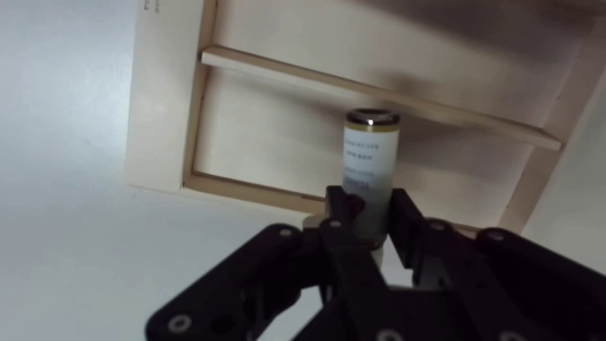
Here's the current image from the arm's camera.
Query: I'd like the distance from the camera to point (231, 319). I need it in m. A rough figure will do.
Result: around 0.08 metres
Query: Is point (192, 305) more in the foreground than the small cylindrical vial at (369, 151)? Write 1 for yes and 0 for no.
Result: 1
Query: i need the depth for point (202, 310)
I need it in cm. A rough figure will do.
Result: around 8 centimetres
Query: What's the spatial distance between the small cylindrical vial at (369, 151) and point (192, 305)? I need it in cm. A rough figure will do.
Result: around 10 centimetres
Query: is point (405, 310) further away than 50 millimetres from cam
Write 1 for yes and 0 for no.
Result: 1
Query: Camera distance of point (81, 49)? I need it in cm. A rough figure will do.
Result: around 22 centimetres
